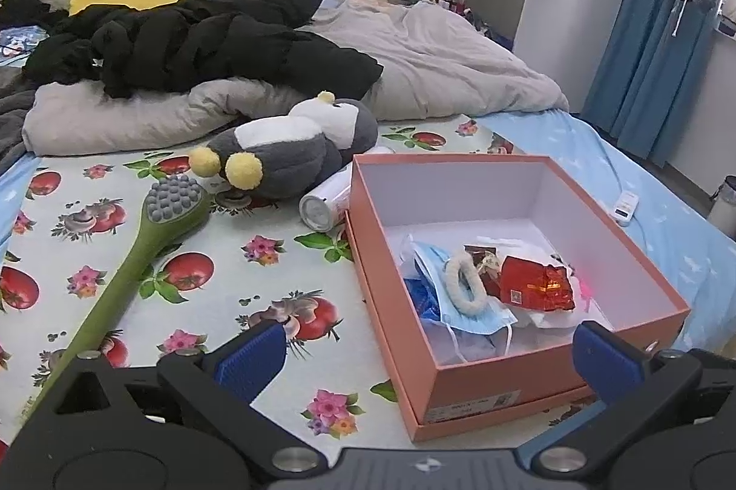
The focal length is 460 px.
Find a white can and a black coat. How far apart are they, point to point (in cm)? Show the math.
White can: pixel (323, 202), depth ≈ 60.0 cm
Black coat: pixel (202, 45), depth ≈ 74.5 cm
Difference across the image ≈ 42.8 cm
Depth difference = 74.5 - 60.0 = 14.5 cm
Total distance = √(difference across the image² + depth difference²) = √(42.8² + 14.5²) = 45.2 cm
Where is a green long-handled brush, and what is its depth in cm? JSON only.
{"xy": [147, 238], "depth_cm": 50.1}
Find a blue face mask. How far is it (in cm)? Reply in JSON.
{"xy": [468, 318], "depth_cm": 46.4}
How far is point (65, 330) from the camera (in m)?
0.38
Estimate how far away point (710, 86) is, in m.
2.11
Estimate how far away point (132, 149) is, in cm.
68.0
